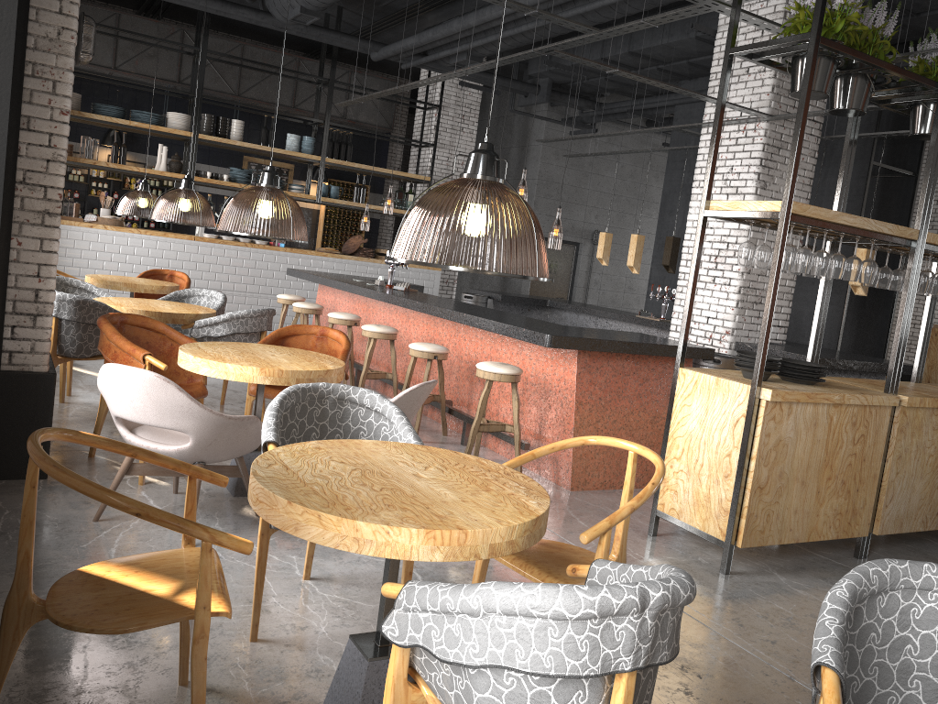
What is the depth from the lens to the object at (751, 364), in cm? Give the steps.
Edge pixels: (734, 364), (780, 364)
True span across the view ≈ 26.7 cm
Span in pixels = 780 - 734 = 46 px
Focal length ≈ 810 px
Depth = focal length × true span / span in pixels = 810 × 26.7 / 46 = 470.2 cm
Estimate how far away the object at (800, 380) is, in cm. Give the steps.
Edge pixels: (779, 377), (825, 382)
True span across the view ≈ 27.4 cm
Span in pixels = √((825 - 779)² + (382 - 377)²) = 46 px
Depth = focal length × true span / span in pixels = 810 × 27.4 / 46 = 482.5 cm
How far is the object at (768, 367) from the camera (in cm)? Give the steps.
Edge pixels: (734, 365), (780, 364)
True span across the view ≈ 26.8 cm
Span in pixels = √((780 - 734)² + (365 - 364)²) = 46 px
Depth = focal length × true span / span in pixels = 810 × 26.8 / 46 = 471.9 cm
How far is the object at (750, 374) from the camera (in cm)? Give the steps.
Edge pixels: (740, 369), (778, 372)
True span across the view ≈ 22.3 cm
Span in pixels = √((778 - 740)² + (372 - 369)²) = 38 px
Depth = focal length × true span / span in pixels = 810 × 22.3 / 38 = 475.3 cm
